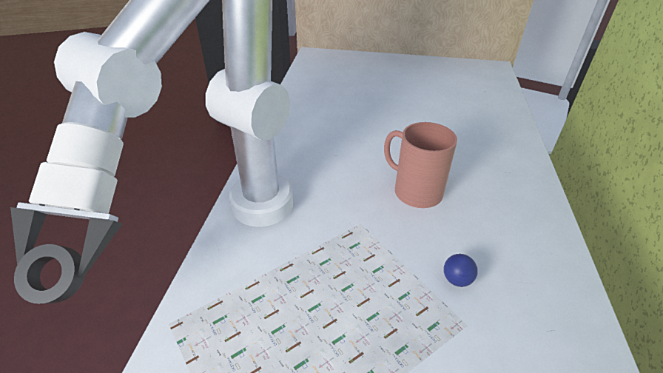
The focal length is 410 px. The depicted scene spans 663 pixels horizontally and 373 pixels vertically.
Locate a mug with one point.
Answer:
[421,164]

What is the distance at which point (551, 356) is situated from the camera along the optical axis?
0.47 m

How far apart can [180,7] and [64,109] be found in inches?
94.18

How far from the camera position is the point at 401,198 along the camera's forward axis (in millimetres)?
663

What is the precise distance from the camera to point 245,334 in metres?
0.49

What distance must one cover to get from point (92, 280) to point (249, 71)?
4.316 feet

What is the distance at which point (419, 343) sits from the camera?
479mm

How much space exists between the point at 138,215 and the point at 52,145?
1.41 m

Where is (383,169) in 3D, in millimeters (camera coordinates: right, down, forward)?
(93, -30, 728)

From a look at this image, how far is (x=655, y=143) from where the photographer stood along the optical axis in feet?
2.58

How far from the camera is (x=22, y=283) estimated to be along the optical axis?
0.38 metres

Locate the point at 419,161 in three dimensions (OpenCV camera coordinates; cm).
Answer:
(12.9, -3.6, 59.8)

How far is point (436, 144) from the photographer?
65.7cm

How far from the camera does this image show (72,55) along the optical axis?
422 millimetres

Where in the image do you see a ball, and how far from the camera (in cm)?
[460,270], 51.3 cm

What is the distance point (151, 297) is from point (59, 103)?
164.3cm

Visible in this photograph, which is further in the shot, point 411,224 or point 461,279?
point 411,224

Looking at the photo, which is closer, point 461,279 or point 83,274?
point 83,274

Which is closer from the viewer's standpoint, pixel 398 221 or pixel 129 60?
pixel 129 60
